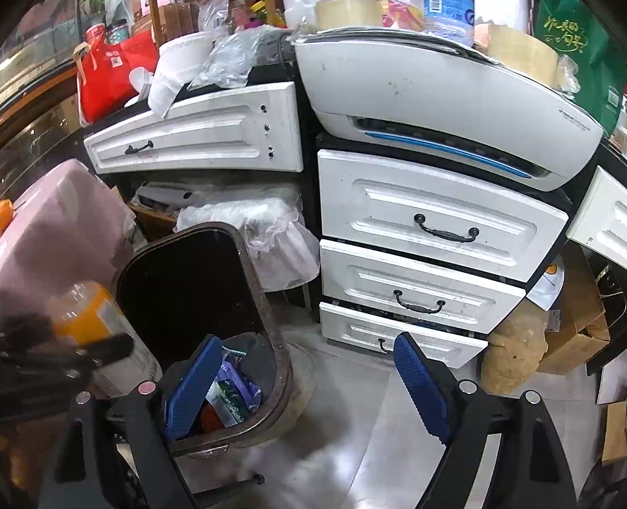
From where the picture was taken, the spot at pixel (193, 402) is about 7.3 cm away.
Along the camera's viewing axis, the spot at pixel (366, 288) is 51.8 cm out.
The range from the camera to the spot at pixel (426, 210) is 36.0 cm.
